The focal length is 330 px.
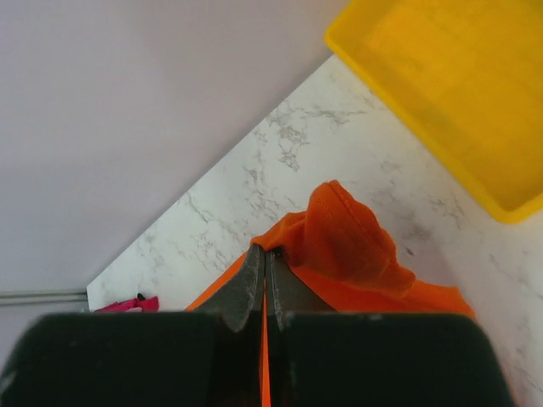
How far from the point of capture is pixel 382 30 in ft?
1.67

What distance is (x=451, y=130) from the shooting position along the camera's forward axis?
0.43 meters

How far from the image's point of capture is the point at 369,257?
146 mm

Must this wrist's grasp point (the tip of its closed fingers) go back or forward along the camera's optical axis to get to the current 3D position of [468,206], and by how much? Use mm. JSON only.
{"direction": "forward", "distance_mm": 254}

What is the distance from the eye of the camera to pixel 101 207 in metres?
0.69

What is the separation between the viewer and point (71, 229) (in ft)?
2.32

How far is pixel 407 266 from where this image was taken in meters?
0.43

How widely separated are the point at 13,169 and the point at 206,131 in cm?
31.7

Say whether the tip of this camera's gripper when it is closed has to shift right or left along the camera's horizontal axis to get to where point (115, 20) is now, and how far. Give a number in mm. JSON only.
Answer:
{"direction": "left", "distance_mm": 187}

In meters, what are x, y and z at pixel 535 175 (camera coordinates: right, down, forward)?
(0.298, -0.033, 0.368)

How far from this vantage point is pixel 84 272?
0.88 meters

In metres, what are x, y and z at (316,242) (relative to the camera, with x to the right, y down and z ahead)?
(0.020, 0.017, 0.145)

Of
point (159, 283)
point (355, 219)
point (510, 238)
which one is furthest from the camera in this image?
point (159, 283)

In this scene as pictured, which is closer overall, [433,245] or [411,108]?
[433,245]

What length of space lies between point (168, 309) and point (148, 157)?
1.076ft

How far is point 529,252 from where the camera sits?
36.1 cm

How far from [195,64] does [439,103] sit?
35.0cm

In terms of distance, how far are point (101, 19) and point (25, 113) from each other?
0.18 meters

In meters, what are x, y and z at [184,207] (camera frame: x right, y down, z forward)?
(-0.189, 0.007, 0.734)

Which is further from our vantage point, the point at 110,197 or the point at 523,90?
the point at 110,197

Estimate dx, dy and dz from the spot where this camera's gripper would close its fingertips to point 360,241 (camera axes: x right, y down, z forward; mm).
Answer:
(41, -5, -4)

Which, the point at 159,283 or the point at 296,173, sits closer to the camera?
the point at 296,173

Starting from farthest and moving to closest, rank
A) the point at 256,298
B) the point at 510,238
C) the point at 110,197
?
the point at 110,197
the point at 510,238
the point at 256,298

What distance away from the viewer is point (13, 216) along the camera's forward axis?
2.010 feet

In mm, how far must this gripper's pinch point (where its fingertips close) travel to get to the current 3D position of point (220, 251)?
510

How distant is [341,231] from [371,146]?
1.254 ft

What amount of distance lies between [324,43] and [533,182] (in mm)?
365
